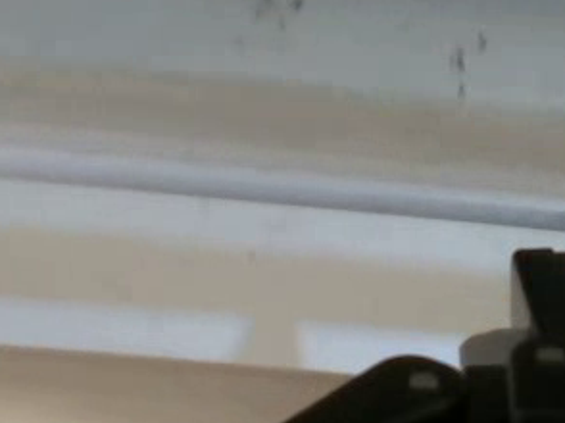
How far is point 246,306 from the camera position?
1.312 ft

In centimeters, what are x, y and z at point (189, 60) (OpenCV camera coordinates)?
(-3.3, -5.4, 41.6)

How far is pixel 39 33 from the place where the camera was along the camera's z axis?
0.42 metres

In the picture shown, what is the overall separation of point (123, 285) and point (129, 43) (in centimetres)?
8.7

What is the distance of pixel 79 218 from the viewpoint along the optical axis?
15.91 inches

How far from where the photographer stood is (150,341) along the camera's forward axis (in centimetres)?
39.7

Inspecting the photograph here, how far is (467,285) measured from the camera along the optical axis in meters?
0.40

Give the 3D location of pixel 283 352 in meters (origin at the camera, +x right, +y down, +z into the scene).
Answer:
(0.000, 0.047, 0.397)

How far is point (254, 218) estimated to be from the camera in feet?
1.33

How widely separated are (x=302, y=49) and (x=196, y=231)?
0.08 meters

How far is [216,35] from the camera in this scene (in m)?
0.42

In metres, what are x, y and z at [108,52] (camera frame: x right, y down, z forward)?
(-0.062, -0.057, 0.415)

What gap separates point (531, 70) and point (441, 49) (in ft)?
0.11

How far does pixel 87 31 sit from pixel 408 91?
117 millimetres

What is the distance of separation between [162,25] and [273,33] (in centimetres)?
4.0

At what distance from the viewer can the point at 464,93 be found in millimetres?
415

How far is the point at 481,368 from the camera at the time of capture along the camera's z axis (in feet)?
0.48

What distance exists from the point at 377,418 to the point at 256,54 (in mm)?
300
